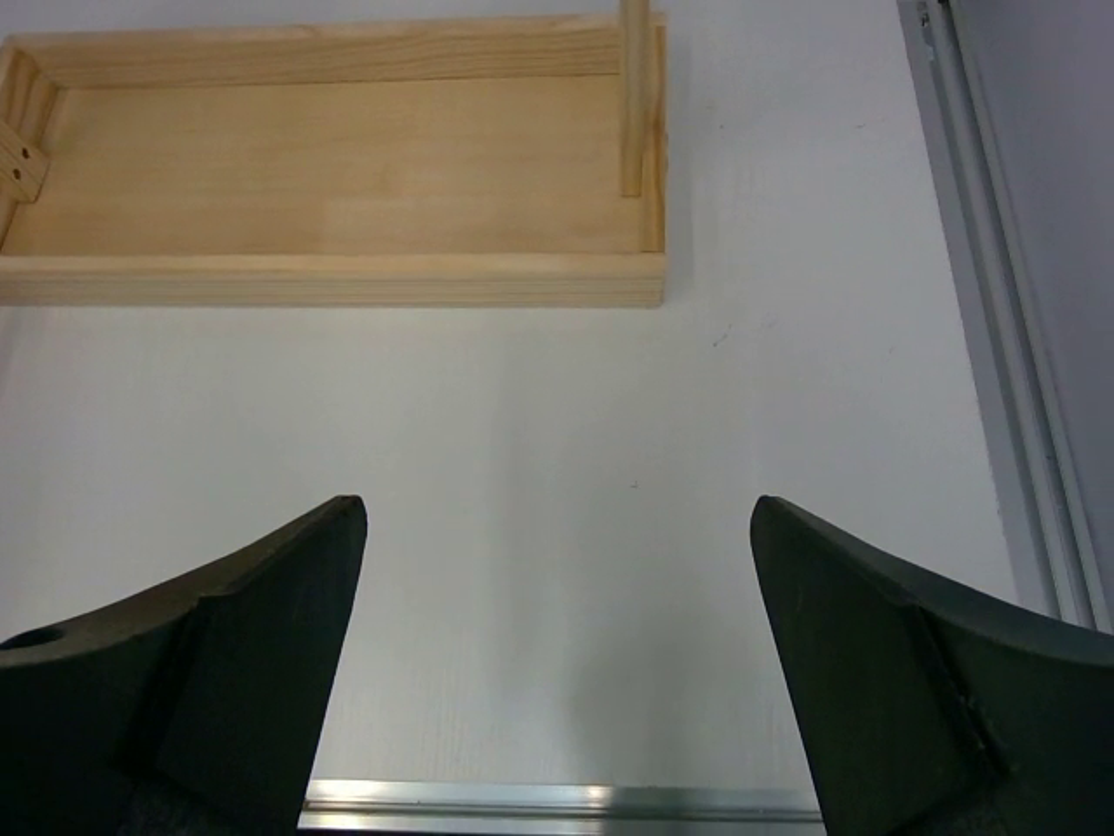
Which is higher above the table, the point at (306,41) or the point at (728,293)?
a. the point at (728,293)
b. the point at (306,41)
b
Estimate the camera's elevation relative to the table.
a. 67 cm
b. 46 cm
b
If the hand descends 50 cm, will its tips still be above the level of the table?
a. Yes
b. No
b
